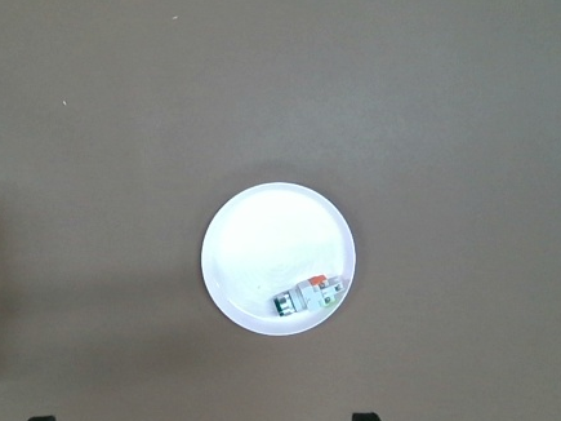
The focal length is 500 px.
* **3D distance between the spot at (170, 49) and the spot at (381, 362):** 46.1 cm
* **depth to the spot at (471, 368):** 63.6 cm
* **the spot at (471, 368) to the spot at (194, 311) straight line:** 35.6 cm
* **measured depth of the spot at (76, 185):** 59.6 cm
* **lens-to-spot at (170, 49) distance:** 59.7 cm
* **dist the spot at (35, 357) to the spot at (76, 185):** 22.6 cm
